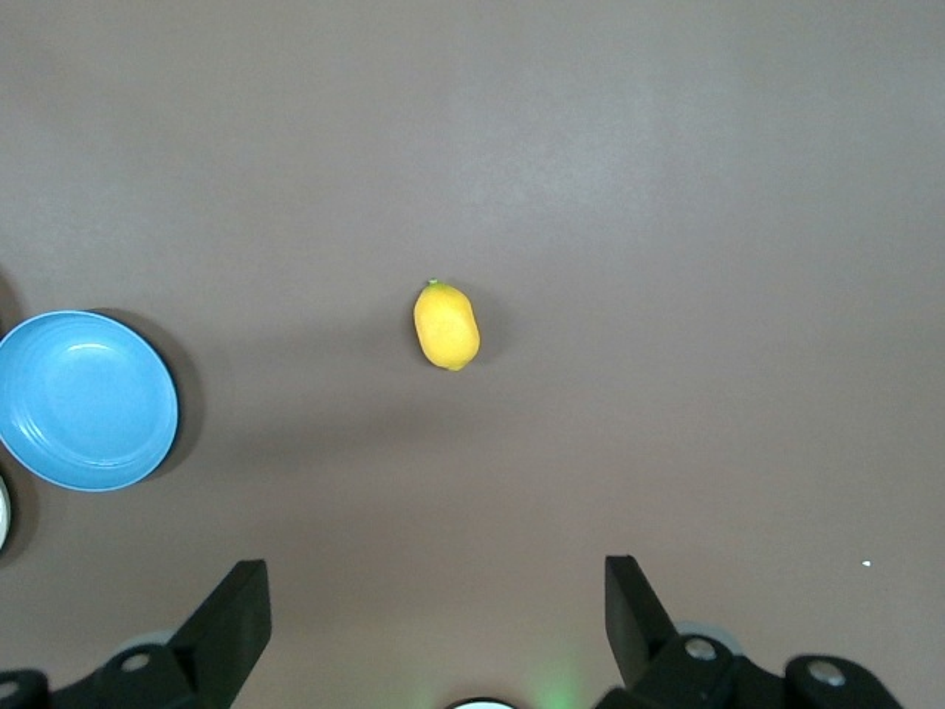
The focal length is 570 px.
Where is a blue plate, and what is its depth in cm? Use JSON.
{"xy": [86, 390], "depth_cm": 60.9}
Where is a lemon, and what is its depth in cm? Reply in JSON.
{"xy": [445, 318], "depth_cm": 54.8}
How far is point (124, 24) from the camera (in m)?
0.545
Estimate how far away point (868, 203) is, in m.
0.579
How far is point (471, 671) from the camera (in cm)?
69.5
